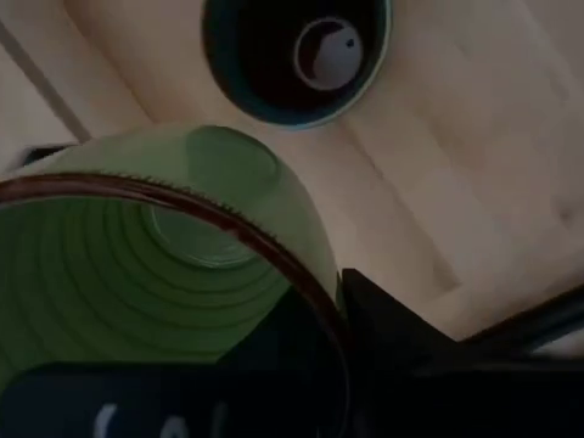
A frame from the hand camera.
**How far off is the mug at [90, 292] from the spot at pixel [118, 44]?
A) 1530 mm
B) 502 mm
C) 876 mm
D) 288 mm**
D)

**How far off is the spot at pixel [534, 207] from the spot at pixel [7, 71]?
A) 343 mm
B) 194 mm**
A)

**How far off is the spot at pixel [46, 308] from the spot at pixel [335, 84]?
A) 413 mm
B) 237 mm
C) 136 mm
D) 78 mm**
B)

